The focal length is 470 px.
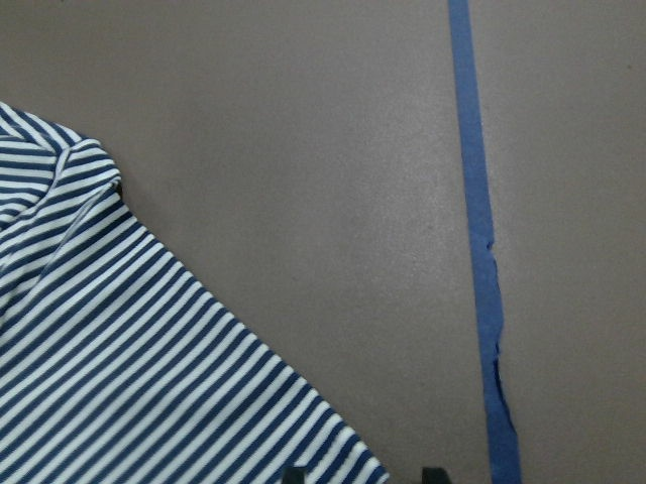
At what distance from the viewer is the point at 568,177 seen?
200 mm

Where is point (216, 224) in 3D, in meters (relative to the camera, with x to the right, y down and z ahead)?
(-0.047, -0.007, 0.202)

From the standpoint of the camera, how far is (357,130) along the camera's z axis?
216 millimetres

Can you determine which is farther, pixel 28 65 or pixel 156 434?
pixel 28 65

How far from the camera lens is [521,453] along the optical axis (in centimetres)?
16.0

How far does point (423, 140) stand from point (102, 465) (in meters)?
0.183

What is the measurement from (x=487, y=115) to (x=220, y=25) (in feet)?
0.477

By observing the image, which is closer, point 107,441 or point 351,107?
point 107,441

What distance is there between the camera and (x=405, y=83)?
0.740 ft

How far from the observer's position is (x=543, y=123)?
0.212 m

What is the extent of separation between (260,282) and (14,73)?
0.594ft

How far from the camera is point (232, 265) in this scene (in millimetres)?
194

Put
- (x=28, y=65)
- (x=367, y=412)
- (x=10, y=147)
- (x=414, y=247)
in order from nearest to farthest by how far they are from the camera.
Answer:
(x=367, y=412)
(x=414, y=247)
(x=10, y=147)
(x=28, y=65)

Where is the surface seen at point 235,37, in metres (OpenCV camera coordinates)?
(-0.046, -0.106, 0.244)

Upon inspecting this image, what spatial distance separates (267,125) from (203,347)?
106 millimetres

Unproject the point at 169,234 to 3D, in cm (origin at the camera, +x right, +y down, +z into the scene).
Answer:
(-6.7, -0.3, 20.2)

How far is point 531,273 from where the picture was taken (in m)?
0.185

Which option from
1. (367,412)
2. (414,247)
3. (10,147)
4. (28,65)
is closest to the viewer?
(367,412)

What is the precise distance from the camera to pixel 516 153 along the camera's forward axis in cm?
20.7

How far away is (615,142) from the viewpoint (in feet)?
0.676

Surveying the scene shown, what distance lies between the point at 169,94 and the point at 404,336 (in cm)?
16.3

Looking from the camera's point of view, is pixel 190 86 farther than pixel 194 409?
Yes

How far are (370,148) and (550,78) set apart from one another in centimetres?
9.4
